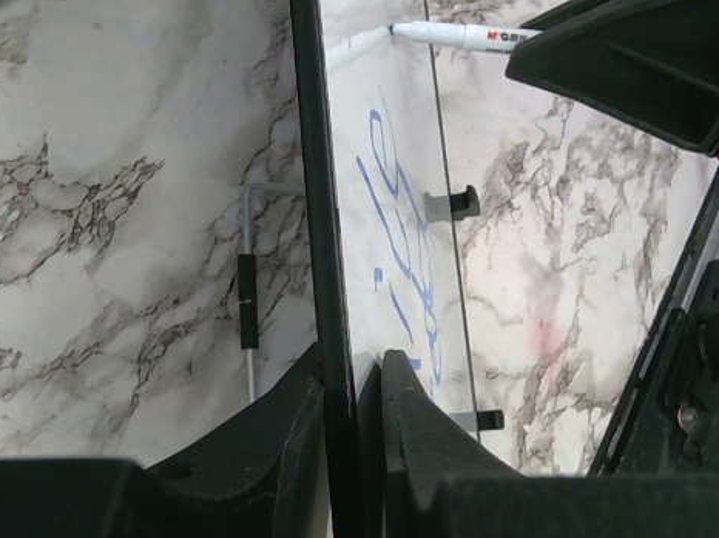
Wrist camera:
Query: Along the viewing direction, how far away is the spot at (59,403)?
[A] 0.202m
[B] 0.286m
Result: B
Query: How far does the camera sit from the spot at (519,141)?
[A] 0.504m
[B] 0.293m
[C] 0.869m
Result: A
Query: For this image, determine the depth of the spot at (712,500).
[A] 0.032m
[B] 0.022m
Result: A
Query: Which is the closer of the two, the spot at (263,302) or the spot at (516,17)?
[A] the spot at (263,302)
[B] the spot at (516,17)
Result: A
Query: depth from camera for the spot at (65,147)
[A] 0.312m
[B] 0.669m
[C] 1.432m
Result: A
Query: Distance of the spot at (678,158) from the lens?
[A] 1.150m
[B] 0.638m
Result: B
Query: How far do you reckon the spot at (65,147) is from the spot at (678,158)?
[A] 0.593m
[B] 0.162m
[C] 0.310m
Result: A
